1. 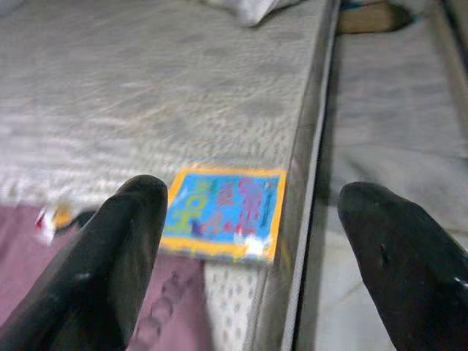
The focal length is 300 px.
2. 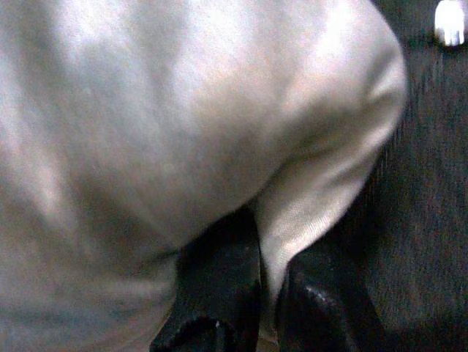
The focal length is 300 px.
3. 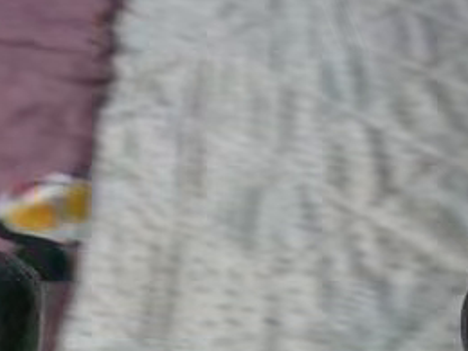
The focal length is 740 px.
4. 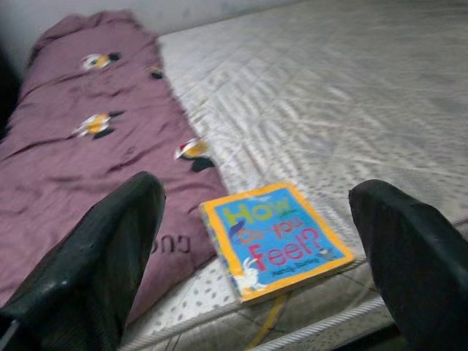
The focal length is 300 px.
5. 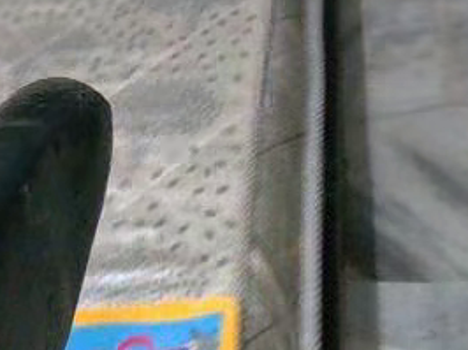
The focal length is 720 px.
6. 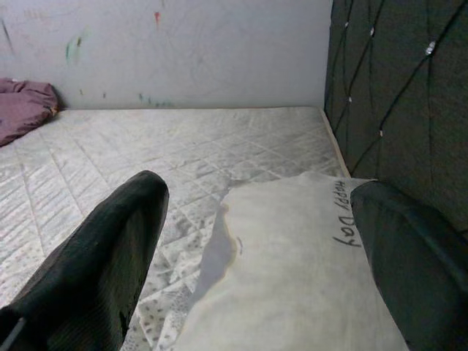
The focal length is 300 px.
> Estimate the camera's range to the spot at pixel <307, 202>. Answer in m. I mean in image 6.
0.439 m from the camera.
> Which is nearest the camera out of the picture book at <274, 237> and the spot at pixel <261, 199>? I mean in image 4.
The picture book at <274, 237>.
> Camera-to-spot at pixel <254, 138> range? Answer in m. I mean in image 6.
Close to 1.032 m.
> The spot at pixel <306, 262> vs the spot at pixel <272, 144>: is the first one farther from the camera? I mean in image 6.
no
